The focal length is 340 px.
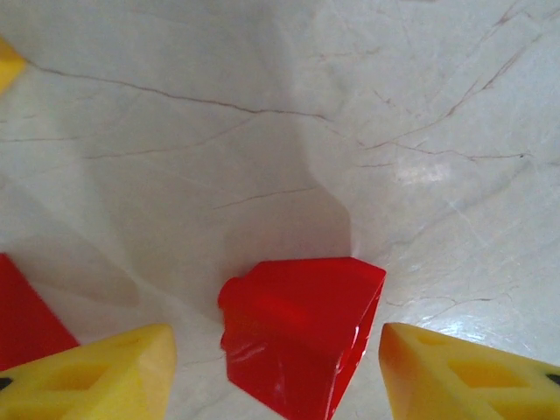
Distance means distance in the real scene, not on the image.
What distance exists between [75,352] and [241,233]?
0.044 m

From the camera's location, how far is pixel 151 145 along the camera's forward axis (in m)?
0.070

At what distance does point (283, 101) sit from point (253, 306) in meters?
0.044

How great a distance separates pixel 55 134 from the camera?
0.218ft

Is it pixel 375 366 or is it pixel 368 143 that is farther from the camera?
pixel 375 366

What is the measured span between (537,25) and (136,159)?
8.5 centimetres

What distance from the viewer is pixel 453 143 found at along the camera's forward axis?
0.078m

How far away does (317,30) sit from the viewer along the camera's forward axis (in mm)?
63

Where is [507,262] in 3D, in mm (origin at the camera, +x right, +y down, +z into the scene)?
(69, 15, 101)

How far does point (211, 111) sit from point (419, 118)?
1.75 inches

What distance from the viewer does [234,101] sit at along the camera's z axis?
0.221ft

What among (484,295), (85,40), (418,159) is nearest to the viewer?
(85,40)

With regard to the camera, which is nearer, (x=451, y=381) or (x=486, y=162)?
(x=451, y=381)

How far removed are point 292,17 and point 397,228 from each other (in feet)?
0.184

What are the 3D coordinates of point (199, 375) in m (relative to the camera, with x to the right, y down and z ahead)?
(-0.024, 0.053, 0.110)

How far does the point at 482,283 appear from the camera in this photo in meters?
0.104

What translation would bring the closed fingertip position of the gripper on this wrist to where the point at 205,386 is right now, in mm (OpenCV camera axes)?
(-24, 23, 20)

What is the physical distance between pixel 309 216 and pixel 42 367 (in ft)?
0.209

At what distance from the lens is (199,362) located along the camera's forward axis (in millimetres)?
107

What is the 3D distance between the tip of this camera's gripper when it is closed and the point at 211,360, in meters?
0.027

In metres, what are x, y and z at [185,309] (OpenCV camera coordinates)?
(-0.025, 0.027, 0.094)

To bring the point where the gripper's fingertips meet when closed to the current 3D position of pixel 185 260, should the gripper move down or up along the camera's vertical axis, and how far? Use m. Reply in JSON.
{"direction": "up", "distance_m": 0.023}

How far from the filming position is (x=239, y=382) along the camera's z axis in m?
0.089

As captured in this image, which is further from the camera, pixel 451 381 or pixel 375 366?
pixel 375 366

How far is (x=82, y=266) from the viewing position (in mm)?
83

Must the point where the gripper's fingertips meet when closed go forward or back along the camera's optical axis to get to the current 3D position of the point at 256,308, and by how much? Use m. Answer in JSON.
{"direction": "back", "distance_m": 0.017}

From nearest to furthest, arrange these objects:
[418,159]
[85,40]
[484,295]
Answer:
[85,40] < [418,159] < [484,295]
